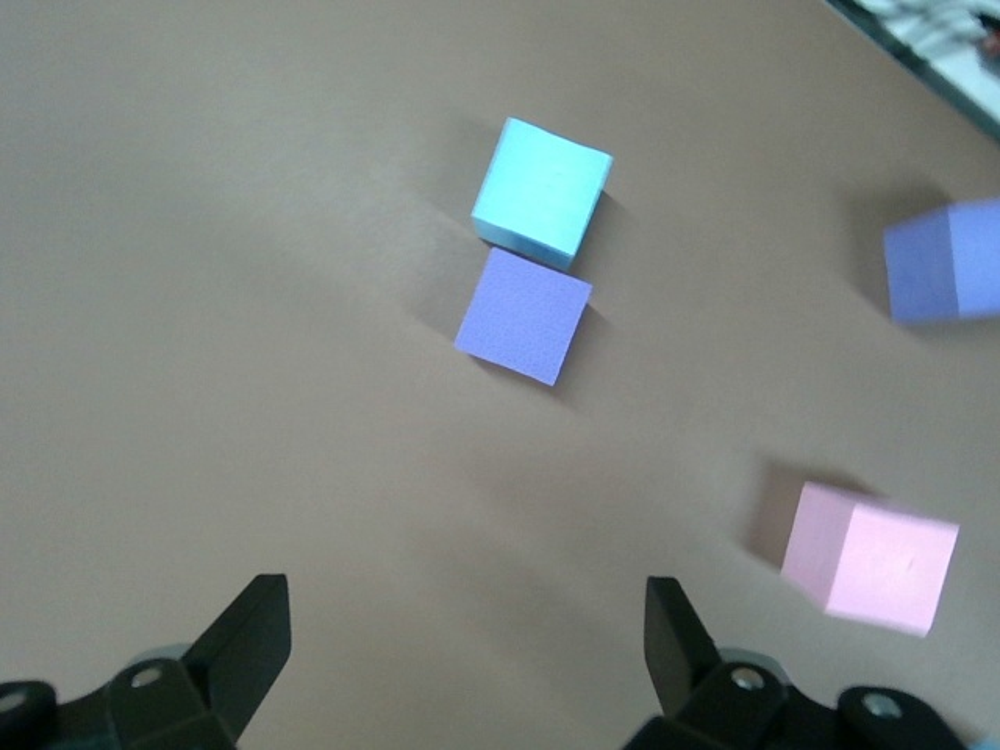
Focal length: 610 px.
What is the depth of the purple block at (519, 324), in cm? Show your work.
True span ≈ 5.9 cm
Edges: (503, 365), (542, 266)
Span in the image = √((542 - 503)² + (365 - 266)²) = 106 px
Depth = focal length · true span / span in the image = 610 · 5.9 / 106 = 34.0 cm
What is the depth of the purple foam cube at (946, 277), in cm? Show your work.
True span ≈ 6.2 cm
Edges: (940, 210), (950, 319)
Span in the image = √((950 - 940)² + (319 - 210)²) = 109 px
Depth = focal length · true span / span in the image = 610 · 6.2 / 109 = 34.7 cm
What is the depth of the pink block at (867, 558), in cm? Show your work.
True span ≈ 6.7 cm
Edges: (851, 618), (882, 505)
Span in the image = √((882 - 851)² + (618 - 505)²) = 117 px
Depth = focal length · true span / span in the image = 610 · 6.7 / 117 = 34.9 cm
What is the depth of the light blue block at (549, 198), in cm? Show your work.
True span ≈ 6.2 cm
Edges: (487, 174), (592, 215)
Span in the image = √((592 - 487)² + (215 - 174)²) = 113 px
Depth = focal length · true span / span in the image = 610 · 6.2 / 113 = 33.5 cm
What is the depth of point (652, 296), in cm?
39.3
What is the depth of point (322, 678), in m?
0.406
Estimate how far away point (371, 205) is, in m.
0.391
